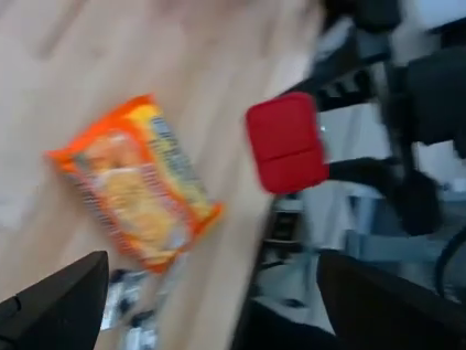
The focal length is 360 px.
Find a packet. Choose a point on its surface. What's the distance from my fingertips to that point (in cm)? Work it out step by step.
Where the fingertips would meet: at (215, 264), depth ~ 11.0 cm
Packet: at (127, 166), depth ~ 29.4 cm
Forward = object depth - fingertip depth = 29.4 - 11.0 = 18.4 cm
Right of the fingertips ~ -5.6 cm
Down from the fingertips ~ -4.8 cm
Distance = sqrt(forward**2 + right**2 + down**2) = sqrt(18.4**2 + (-5.6)**2 + (-4.8)**2) = 19.8 cm
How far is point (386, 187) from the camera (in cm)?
26.2
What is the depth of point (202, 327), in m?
0.387
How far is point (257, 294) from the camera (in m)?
0.453
